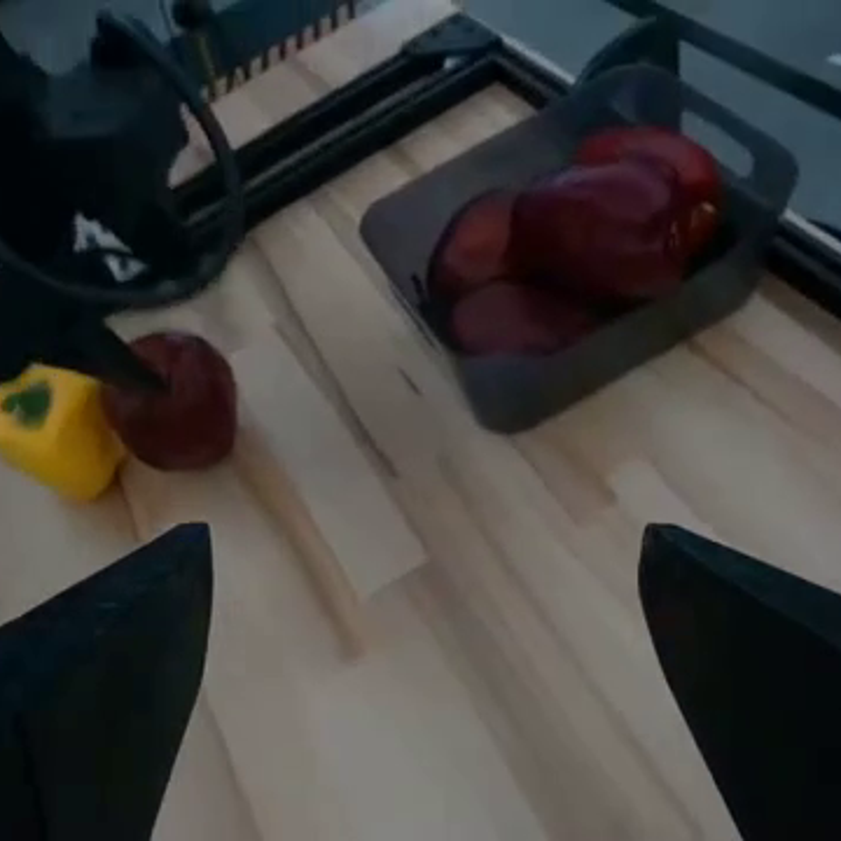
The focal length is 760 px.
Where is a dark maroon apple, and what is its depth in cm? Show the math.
Location: (599, 237)
Endpoints: (512, 231), (680, 231)
Size in pixels = 680 − 512 = 168 px
Real size ≈ 7.8 cm
Depth = focal length × real size / size in pixels = 760 × 7.8 / 168 = 35.3 cm
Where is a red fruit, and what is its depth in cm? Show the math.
Location: (178, 421)
Endpoints: (172, 332), (172, 468)
Size in pixels = 468 − 332 = 136 px
Real size ≈ 7.6 cm
Depth = focal length × real size / size in pixels = 760 × 7.6 / 136 = 42.5 cm
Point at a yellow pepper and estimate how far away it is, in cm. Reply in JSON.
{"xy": [43, 419], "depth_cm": 42.7}
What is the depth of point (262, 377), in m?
0.494
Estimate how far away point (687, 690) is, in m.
0.094
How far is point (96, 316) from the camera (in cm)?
32.5
